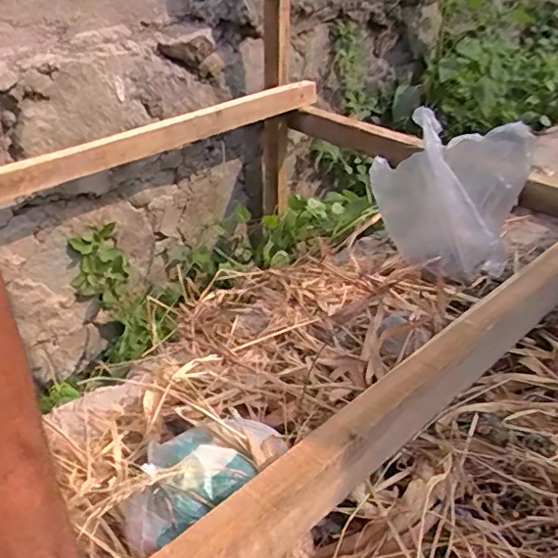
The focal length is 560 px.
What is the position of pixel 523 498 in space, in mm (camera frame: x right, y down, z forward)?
(208, 188, 481)

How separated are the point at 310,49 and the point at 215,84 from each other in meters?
0.438

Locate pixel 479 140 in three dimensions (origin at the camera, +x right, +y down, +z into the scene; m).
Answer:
(0.368, -0.255, 1.036)

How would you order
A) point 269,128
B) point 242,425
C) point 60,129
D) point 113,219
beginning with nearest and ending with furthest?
point 242,425, point 60,129, point 113,219, point 269,128

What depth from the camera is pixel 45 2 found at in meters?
1.231

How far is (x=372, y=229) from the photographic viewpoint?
1.175 meters

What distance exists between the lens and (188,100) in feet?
4.756

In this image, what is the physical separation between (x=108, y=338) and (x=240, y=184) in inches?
23.54

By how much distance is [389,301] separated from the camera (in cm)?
88.4

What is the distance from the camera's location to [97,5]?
4.273 feet

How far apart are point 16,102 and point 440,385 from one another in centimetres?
103.4

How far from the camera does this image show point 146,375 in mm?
803

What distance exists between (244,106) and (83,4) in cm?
43.0

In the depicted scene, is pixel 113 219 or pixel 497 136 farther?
pixel 113 219

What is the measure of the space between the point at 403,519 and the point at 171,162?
1.197 m

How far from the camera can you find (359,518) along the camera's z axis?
52.8cm

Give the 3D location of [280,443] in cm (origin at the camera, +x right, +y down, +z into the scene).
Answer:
(0.1, 16.1, 54.9)

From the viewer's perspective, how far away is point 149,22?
1.419m

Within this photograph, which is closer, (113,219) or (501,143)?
(501,143)

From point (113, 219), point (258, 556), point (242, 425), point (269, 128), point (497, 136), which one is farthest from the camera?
point (269, 128)

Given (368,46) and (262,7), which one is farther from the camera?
(368,46)

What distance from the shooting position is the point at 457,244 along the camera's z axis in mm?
957

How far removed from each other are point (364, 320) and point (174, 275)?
853mm
